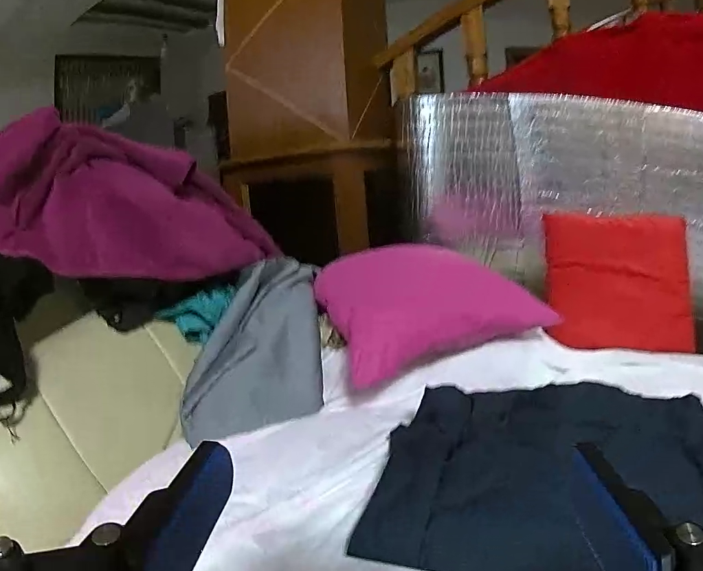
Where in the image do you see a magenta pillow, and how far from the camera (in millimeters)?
(430, 302), 702 millimeters

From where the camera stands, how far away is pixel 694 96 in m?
0.76

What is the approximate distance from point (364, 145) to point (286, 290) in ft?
1.42

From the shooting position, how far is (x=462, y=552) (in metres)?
0.33

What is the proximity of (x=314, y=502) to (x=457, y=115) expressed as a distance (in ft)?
3.25

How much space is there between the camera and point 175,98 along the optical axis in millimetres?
4564

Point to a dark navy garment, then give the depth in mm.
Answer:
(552, 488), 378 mm

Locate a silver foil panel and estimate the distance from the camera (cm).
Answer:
[573, 159], 97.3 cm

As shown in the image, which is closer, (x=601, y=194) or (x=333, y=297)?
(x=333, y=297)

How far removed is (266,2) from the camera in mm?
956

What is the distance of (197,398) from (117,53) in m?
4.70

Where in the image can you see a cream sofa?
(17, 419)

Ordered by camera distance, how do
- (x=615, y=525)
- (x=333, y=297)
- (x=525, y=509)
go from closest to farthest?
(x=615, y=525) → (x=525, y=509) → (x=333, y=297)

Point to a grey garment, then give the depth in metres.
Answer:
(263, 357), 0.749 metres

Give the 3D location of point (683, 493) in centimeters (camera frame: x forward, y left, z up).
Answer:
(32.8, -37.9, -23.2)

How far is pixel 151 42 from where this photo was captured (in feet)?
13.19

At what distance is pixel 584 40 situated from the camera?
868mm

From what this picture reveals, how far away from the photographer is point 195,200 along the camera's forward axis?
31.28 inches

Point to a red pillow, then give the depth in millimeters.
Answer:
(618, 283), 867 millimeters

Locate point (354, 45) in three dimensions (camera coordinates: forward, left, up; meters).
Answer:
(0.983, 0.006, 0.632)

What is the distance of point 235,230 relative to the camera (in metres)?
0.87

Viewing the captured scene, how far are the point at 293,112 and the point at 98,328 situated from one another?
705 millimetres

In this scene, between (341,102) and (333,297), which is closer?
(333,297)
